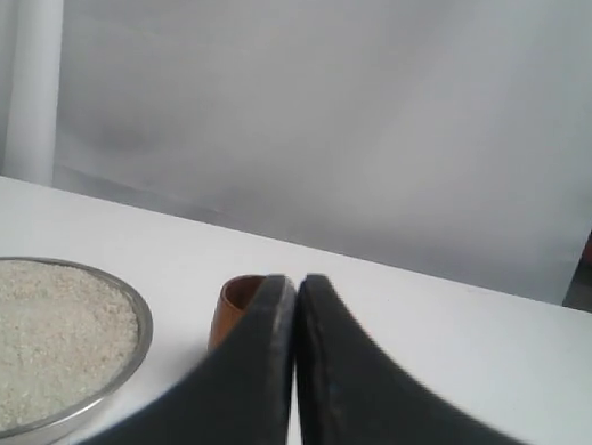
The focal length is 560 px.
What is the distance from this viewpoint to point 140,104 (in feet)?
2.818

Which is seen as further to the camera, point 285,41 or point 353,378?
point 285,41

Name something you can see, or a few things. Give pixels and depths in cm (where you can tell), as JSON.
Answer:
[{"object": "steel plate", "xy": [140, 330], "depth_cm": 46.8}, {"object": "wooden cup", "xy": [232, 310]}]

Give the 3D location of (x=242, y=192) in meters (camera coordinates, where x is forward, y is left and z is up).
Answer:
(0.868, 0.083, 0.047)

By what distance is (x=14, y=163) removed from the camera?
84.1 centimetres

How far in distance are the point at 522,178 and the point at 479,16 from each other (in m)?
0.222

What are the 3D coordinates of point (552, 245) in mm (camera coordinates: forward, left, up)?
(790, -354, -31)

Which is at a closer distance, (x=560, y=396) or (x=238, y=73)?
(x=560, y=396)

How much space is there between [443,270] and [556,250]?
0.503 feet

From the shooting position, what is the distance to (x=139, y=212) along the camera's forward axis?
0.754 metres

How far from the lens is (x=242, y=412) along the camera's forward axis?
0.067 meters

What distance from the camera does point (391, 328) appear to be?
1.965 feet

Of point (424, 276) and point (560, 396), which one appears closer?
point (560, 396)

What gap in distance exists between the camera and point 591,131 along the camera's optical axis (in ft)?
2.386

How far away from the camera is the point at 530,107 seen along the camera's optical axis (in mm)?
730

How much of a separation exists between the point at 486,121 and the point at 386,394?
73.1 cm

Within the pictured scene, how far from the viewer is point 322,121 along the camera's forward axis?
0.797 meters

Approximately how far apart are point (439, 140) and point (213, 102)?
33.3 centimetres
